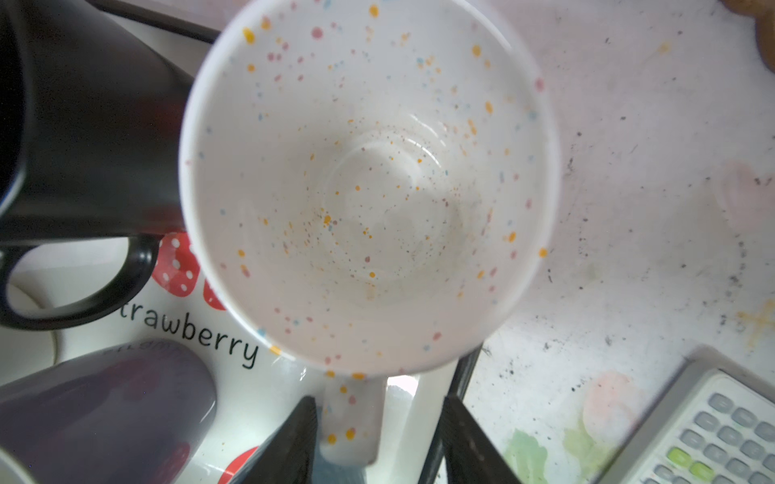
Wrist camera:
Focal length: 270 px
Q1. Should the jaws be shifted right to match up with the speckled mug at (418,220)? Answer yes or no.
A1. yes

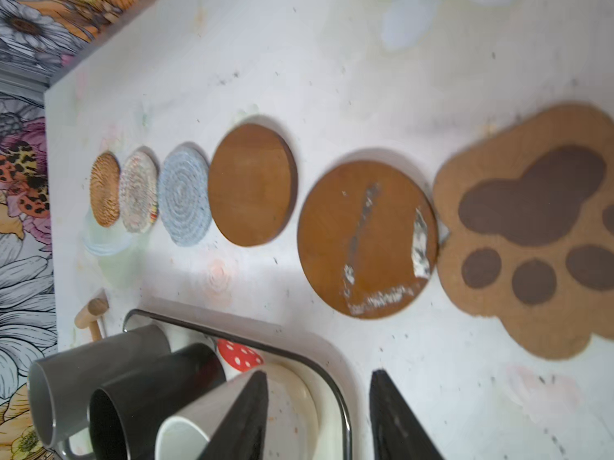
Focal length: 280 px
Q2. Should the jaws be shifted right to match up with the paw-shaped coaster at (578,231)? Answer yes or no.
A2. yes

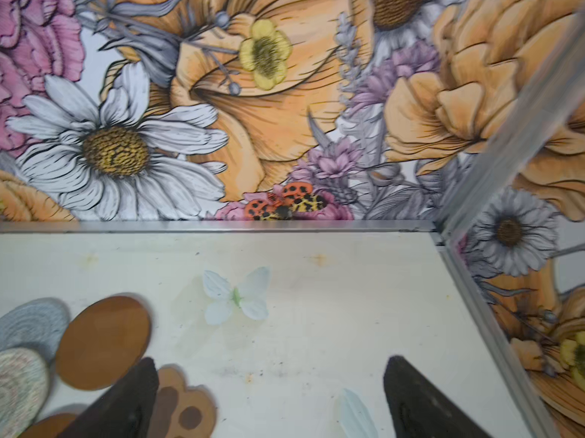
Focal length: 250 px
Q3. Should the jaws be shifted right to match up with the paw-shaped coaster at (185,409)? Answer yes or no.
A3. no

